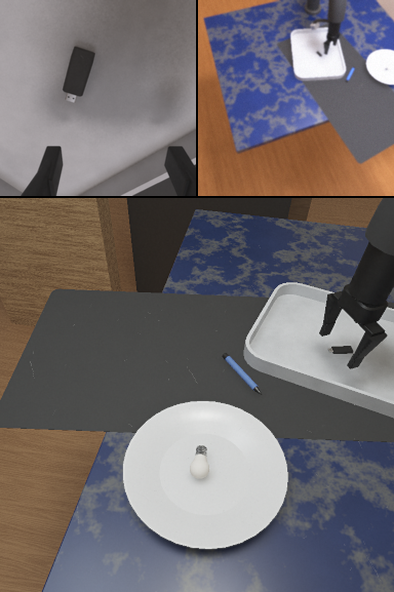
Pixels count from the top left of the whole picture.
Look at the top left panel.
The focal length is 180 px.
The vector from the tray at 119,105 to the plug at 78,73 has a length of 40 mm.
The scene depth at the plug at 78,73 is 121 mm.
Of point 1,135 and point 38,40, the more remote from the camera is point 1,135.
The camera's distance to point 34,128 comes out to 151 mm.
Along the camera's viewing axis, the tray at 119,105 is 138 mm out.
Point 164,41 and point 1,135 sit about 148 mm from each other.
